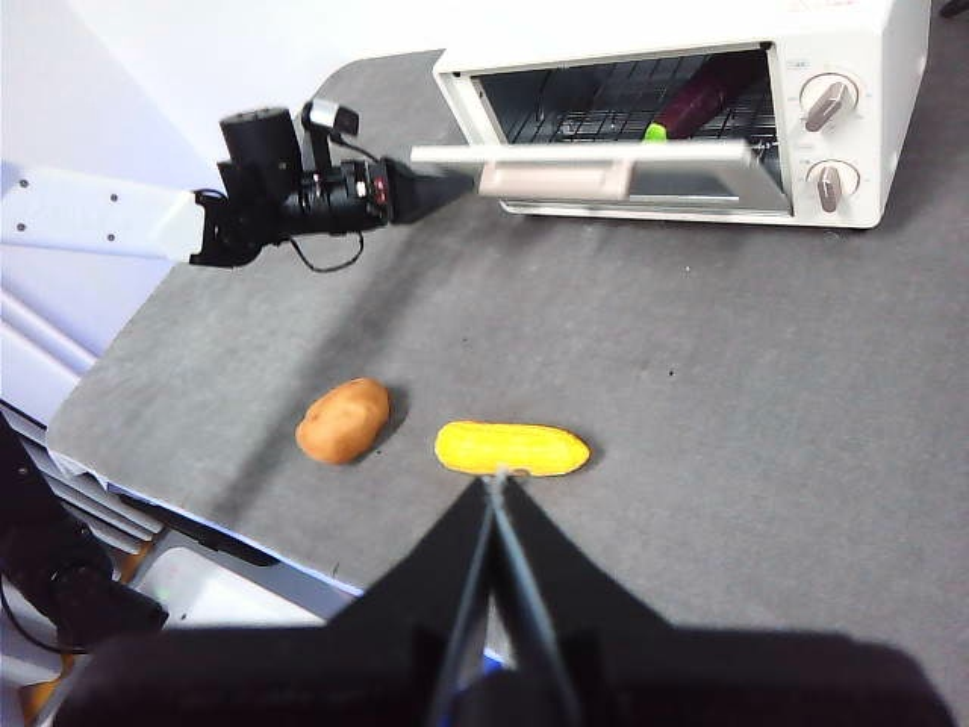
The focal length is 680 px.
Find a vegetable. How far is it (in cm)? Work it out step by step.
Position in the image: (476, 447)
Edge pixels: (435, 446), (588, 450)
Apparent span = √((588 − 435)² + (450 − 446)²) = 153 px
Real span ≈ 13.1 cm
Distance from the camera = focal length × real span / apparent span = 680 × 13.1 / 153 = 58.2 cm
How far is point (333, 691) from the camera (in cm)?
5.3
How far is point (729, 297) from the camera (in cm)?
59.1
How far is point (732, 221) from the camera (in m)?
0.64
